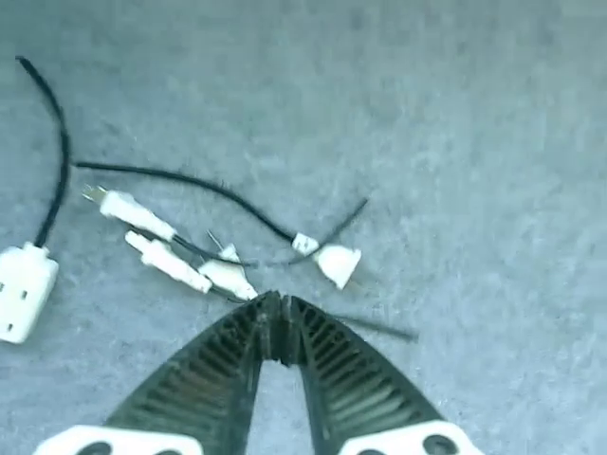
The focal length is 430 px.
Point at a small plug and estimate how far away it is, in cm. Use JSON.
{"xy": [117, 204], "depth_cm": 23.6}
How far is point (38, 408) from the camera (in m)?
0.27
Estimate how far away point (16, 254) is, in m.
0.24
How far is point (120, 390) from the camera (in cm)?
26.8
